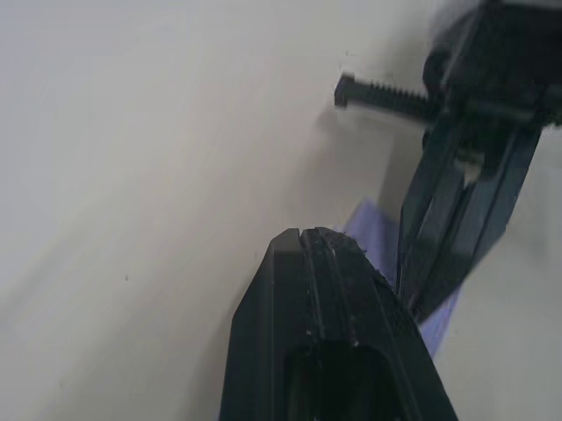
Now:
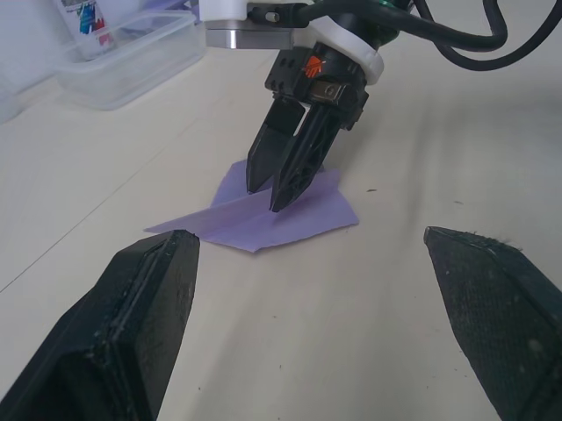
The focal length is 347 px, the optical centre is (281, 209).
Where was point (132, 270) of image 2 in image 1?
on the gripper
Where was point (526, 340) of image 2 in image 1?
on the gripper
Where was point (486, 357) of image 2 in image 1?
on the gripper
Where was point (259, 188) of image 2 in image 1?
moved
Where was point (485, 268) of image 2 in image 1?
on the gripper
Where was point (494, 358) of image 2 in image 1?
on the gripper
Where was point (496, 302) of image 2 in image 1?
on the gripper
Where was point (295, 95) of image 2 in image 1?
moved
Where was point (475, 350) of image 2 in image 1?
on the gripper
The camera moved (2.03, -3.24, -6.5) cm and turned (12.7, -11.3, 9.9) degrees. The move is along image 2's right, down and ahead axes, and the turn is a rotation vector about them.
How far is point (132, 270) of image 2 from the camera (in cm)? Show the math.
Same point in image 1: it moves with the camera, so can't triangulate
Depth ≈ 6.8 cm
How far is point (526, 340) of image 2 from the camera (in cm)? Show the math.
Same point in image 1: it moves with the camera, so can't triangulate
Depth ≈ 6.2 cm
